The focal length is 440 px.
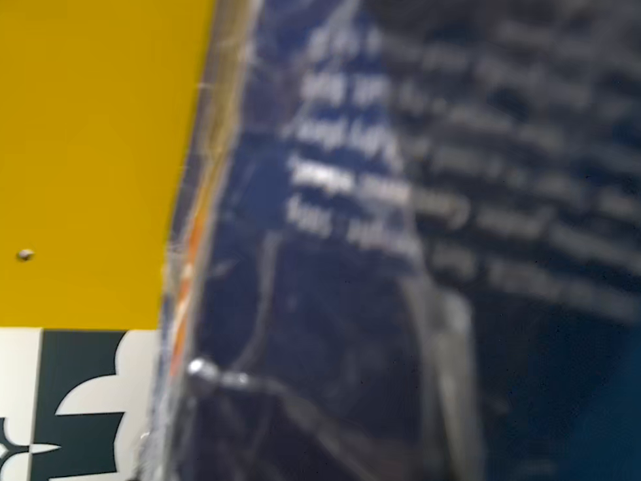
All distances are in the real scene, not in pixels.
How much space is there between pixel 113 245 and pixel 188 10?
0.113m

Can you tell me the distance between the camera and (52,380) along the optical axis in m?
0.576

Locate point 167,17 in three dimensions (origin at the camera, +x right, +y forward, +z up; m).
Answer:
(-0.073, 0.202, 0.098)

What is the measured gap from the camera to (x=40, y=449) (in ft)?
1.919

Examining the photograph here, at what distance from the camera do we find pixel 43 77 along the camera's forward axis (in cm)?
18.4

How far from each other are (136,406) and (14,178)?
1.813ft

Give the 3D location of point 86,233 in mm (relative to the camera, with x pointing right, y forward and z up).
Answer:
(-117, 206, 3)

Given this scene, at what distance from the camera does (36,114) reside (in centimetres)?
18.6

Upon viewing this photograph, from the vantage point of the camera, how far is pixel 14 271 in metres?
0.195

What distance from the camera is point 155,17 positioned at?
19.9 cm

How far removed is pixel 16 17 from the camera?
17.5 cm

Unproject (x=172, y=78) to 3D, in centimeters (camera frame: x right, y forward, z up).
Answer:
(-7.3, 20.8, 7.4)

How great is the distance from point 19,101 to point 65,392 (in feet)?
1.764

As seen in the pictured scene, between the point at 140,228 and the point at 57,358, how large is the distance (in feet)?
1.567

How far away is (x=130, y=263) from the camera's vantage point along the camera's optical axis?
0.219 meters

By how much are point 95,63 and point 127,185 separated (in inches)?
2.13

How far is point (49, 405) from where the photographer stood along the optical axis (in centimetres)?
58.0
